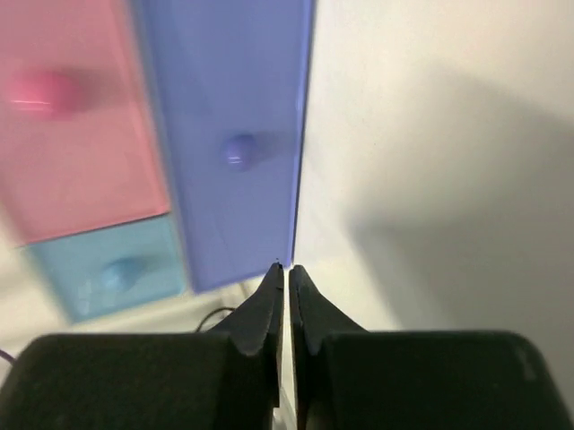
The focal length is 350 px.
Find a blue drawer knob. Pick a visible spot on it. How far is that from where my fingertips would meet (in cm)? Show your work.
Where the fingertips would meet: at (286, 270), depth ≈ 14.9 cm
Blue drawer knob: at (120, 275), depth ≈ 21.9 cm
Ahead = object depth - fingertip depth = 21.9 - 14.9 = 7.0 cm
Right of the fingertips ≈ -10.5 cm
Down from the fingertips ≈ 1.3 cm
Total distance = sqrt(ahead^2 + right^2 + down^2) = sqrt(7.0^2 + (-10.5)^2 + 1.3^2) = 12.7 cm
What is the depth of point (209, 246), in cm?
23.0
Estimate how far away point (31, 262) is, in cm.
19.2
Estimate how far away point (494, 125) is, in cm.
9.4
